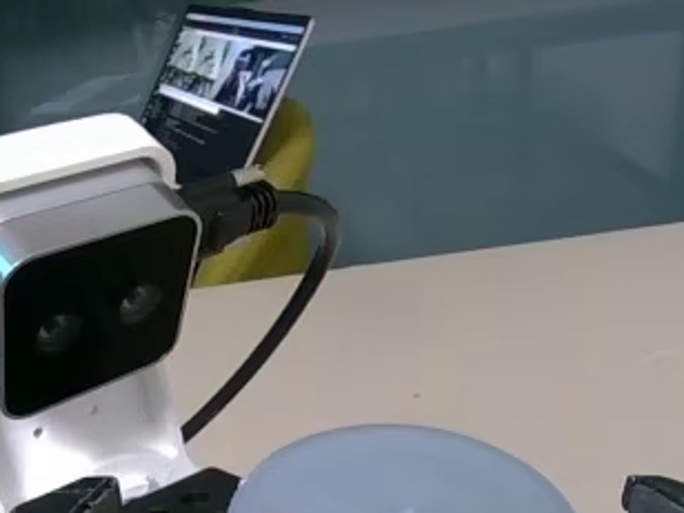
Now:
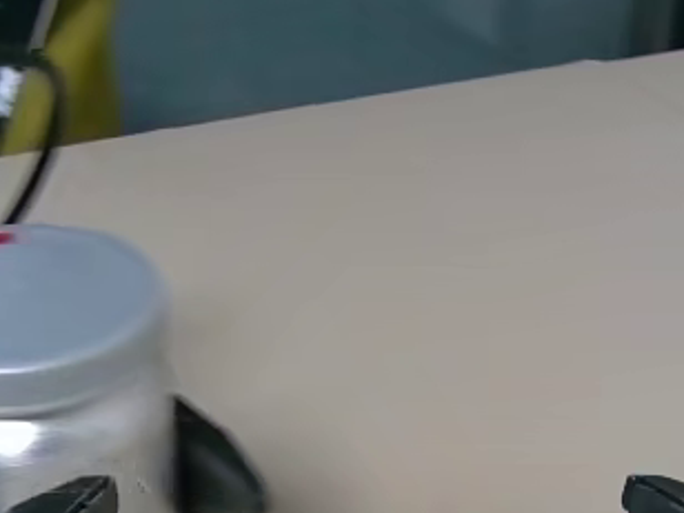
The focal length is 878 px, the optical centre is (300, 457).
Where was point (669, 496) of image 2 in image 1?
on the gripper
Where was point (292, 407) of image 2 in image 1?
out of view
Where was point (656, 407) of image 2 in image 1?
out of view
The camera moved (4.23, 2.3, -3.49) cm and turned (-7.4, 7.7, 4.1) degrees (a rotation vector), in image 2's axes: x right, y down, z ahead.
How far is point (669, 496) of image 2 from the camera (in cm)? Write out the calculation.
Same point in image 1: it moves with the camera, so can't triangulate
Depth by eye ≈ 11.4 cm
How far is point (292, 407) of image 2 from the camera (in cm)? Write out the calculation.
Same point in image 1: out of view, so can't triangulate
Depth by eye ≈ 40.2 cm
